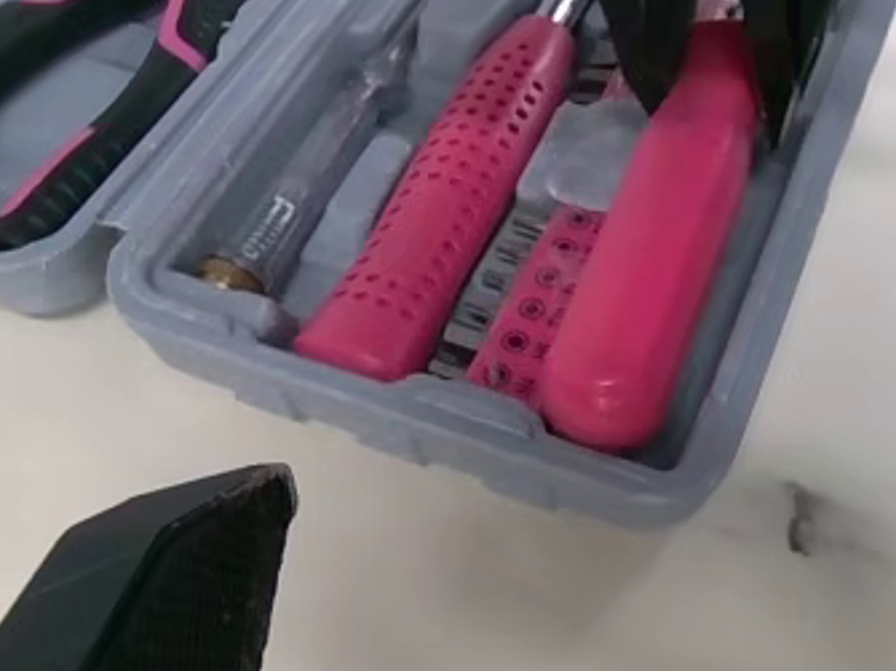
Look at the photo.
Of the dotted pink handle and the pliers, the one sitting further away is the pliers.
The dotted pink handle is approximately 0.022 m in width.
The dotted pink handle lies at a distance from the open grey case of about 0.055 m.
